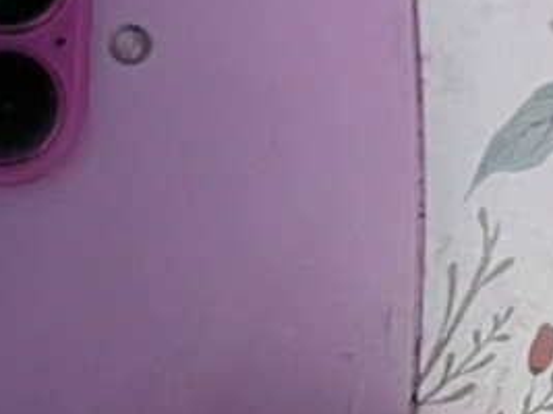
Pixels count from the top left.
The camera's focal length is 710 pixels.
the spot at 386,108 depth ... 105 mm.
lens-to-spot at 245,36 distance ... 101 mm.
line length the spot at 365,27 to the spot at 427,36 ... 10 mm.
